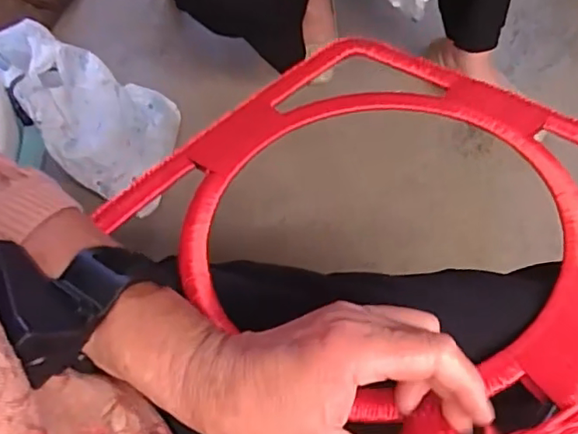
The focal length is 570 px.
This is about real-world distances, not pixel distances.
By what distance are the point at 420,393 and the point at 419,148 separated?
2.433 feet

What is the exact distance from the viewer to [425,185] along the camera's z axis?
953 mm

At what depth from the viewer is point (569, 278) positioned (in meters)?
0.327

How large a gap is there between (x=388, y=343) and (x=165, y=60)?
1.002 m

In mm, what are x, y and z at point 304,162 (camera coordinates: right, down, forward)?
(33, -87, 968)

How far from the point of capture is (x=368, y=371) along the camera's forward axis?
247 mm

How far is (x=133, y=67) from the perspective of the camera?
3.790 feet

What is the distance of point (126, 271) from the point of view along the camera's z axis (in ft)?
1.013

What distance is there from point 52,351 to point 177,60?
3.147ft

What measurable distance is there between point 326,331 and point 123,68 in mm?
1002

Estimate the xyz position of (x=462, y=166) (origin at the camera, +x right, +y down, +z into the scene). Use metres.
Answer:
(0.302, -0.087, 0.959)

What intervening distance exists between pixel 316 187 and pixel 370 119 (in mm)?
156

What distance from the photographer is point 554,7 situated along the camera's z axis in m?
1.094

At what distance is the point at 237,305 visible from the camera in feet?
1.230

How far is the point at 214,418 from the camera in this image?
0.861 ft

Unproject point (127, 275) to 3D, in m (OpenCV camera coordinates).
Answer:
(-0.078, 0.031, 0.303)

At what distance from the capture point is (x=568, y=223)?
35.6 centimetres

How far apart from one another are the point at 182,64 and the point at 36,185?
838mm

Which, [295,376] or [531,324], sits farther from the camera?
[531,324]
